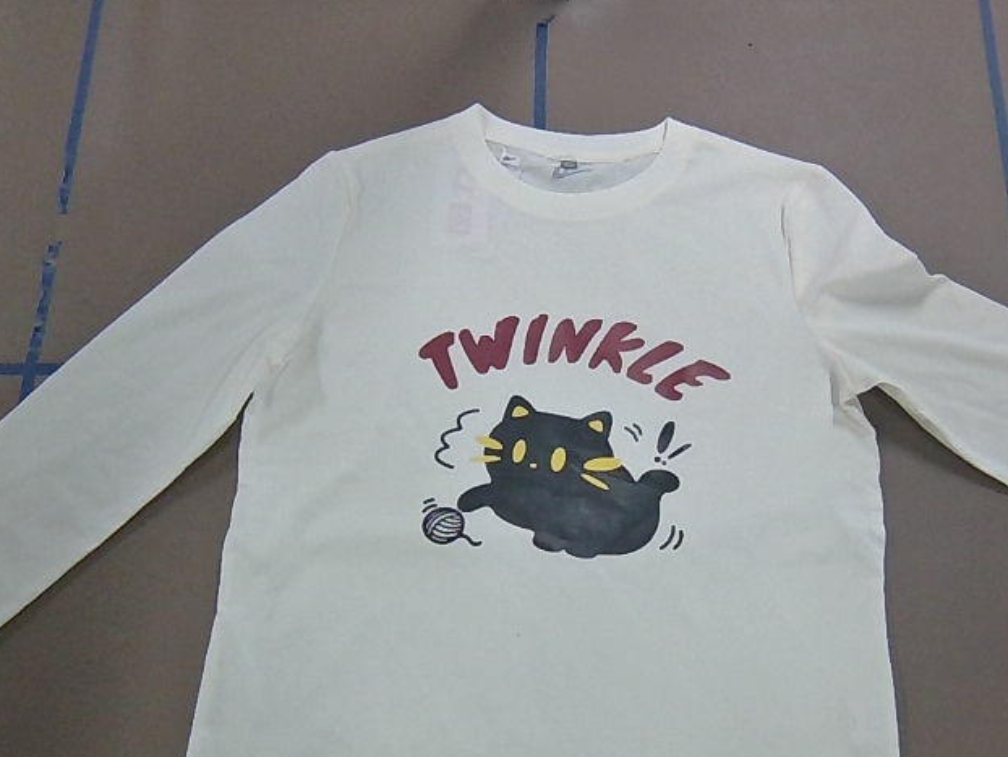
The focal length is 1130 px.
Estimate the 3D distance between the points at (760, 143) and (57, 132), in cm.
60.5
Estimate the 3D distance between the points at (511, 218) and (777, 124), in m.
0.250
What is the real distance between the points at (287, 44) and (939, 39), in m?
0.588
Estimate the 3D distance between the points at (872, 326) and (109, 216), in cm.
63.2
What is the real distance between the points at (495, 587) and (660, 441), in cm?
17.3
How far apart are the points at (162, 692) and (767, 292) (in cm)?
55.8
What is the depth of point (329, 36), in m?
1.020
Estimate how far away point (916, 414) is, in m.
0.877
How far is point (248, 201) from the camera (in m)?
0.951
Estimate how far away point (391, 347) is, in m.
0.901
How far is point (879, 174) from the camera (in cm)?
97.2
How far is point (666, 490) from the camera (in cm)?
85.9
